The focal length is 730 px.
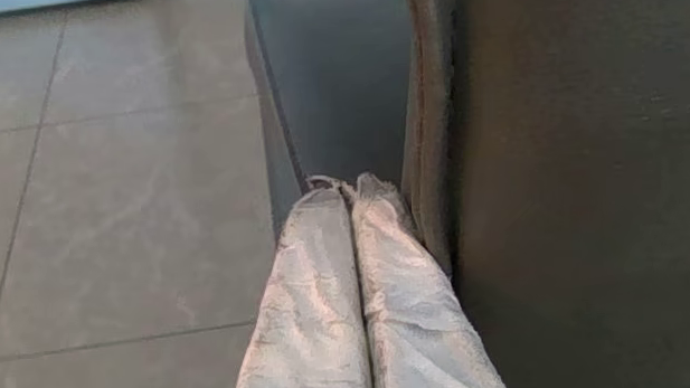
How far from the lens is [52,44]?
155.5 cm

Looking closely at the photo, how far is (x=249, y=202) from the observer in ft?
3.807

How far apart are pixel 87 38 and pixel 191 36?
0.229 meters

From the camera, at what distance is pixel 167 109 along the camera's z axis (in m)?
1.359

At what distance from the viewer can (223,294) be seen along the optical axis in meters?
1.014

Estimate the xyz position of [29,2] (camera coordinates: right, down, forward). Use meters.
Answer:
(-0.780, -0.472, 1.789)

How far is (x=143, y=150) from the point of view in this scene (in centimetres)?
126.5

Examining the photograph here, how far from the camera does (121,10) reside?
166.2 centimetres

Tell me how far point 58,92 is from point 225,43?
0.354 meters

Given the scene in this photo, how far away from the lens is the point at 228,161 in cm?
124.1

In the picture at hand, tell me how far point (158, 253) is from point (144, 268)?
0.035 metres

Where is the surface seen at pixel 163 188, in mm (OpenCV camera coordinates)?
(-298, -8, 1190)

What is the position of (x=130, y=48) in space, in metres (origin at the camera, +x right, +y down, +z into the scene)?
(-0.451, -0.303, 1.532)

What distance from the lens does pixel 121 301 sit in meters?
1.003

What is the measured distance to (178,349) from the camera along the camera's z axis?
94.2 cm
